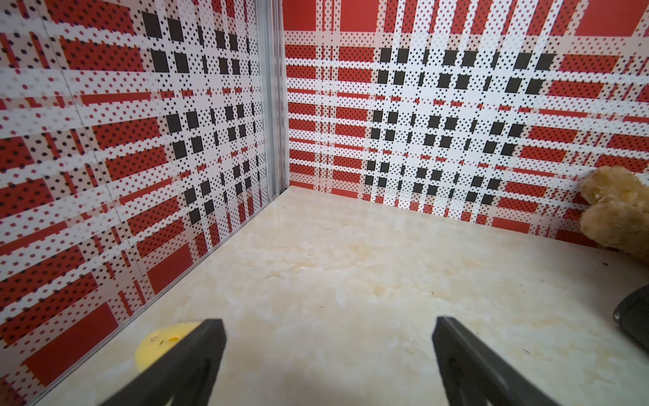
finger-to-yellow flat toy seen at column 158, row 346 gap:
19.6 centimeters
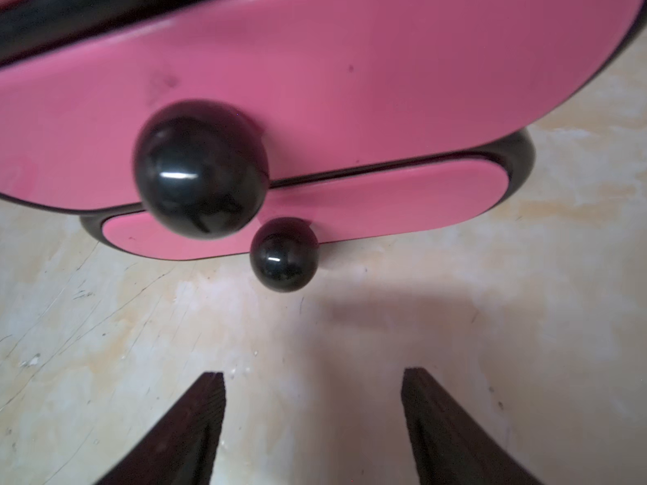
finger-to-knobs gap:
7.6 centimeters
